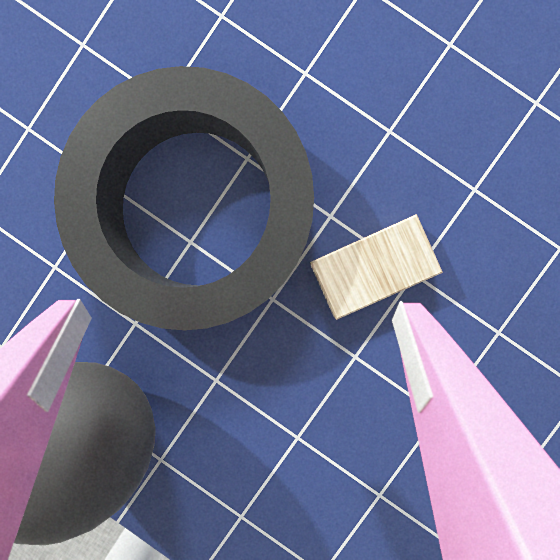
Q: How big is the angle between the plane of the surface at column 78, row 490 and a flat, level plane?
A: 37°
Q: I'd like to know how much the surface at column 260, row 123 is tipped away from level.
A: 0°
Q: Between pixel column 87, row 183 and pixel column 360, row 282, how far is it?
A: 0.13 m
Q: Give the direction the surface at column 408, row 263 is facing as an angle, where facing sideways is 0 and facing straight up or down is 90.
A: 90°
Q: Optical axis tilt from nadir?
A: 2°
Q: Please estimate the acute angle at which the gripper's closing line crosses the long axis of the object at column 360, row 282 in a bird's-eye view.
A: 25°
